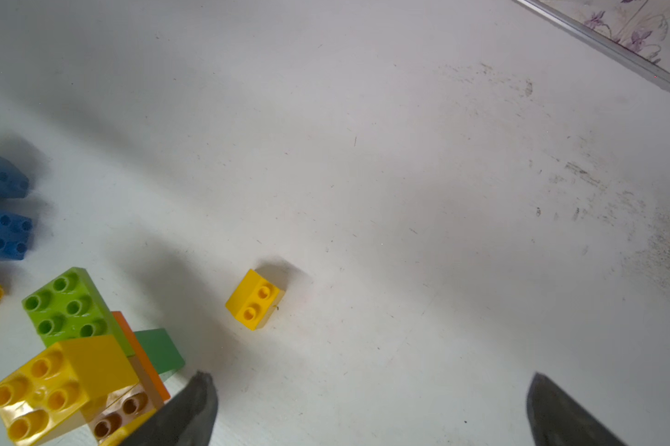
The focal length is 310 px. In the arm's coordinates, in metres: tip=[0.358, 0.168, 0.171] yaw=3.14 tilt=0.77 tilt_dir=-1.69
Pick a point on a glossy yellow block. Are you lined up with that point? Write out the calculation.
Glossy yellow block: at (41, 396)
Going straight down, the gripper lands at: (344, 347)
Error right in the picture ~ -0.141 m
Error up in the picture ~ -0.012 m
Picture right, in the arm's axes = (cos(yaw), sin(yaw)) = (cos(3.14), sin(3.14)) = (-1.000, 0.002)
Picture up, in the arm's axes = (-sin(yaw), cos(yaw)) = (-0.002, -1.000)
Move = error right * picture right + error up * picture up = -0.141 * (-1.000, 0.002) + (-0.012) * (-0.002, -1.000) = (0.141, 0.012) m
Goal = tip + move = (0.358, 0.168) + (0.141, 0.012) = (0.499, 0.180) m
Distance to move = sqrt(0.141**2 + 0.012**2) = 0.142 m
Lined up (within 0.02 m)? 0.142 >= 0.02, so no
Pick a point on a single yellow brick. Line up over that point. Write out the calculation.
Single yellow brick: at (254, 299)
Going straight down, the gripper lands at: (344, 347)
Error right in the picture ~ -0.067 m
Error up in the picture ~ 0.032 m
Picture right, in the arm's axes = (cos(yaw), sin(yaw)) = (cos(3.14), sin(3.14)) = (-1.000, 0.002)
Picture up, in the arm's axes = (-sin(yaw), cos(yaw)) = (-0.002, -1.000)
Move = error right * picture right + error up * picture up = -0.067 * (-1.000, 0.002) + 0.032 * (-0.002, -1.000) = (0.067, -0.032) m
Goal = tip + move = (0.358, 0.168) + (0.067, -0.032) = (0.425, 0.136) m
Distance to move = sqrt(0.067**2 + (-0.032)**2) = 0.074 m
Lined up before the move (within 0.02 m)? 0.074 >= 0.02, so no
